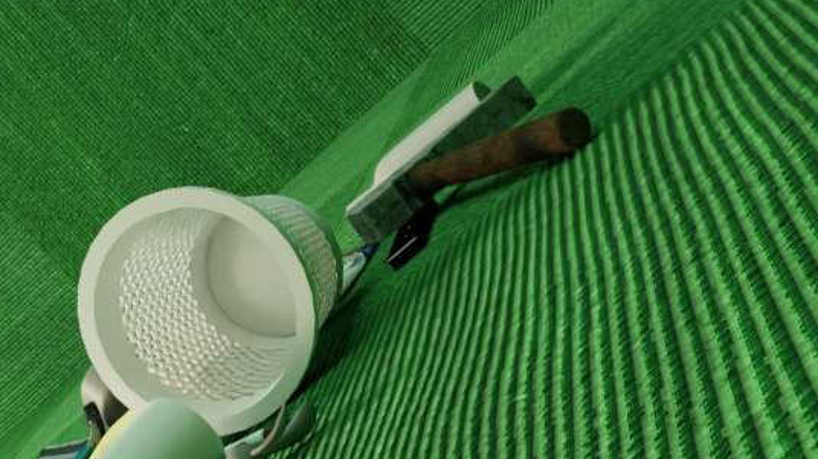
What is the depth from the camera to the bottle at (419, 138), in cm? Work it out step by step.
Edges: (349, 204), (484, 84)
Real size across the line of sight ≈ 18.6 cm
Apparent size = √((484 − 349)² + (204 − 84)²) = 181 px
Focal length ≈ 1400 px
Distance = focal length × real size ÷ apparent size = 1400 × 18.6 ÷ 181 = 143.9 cm
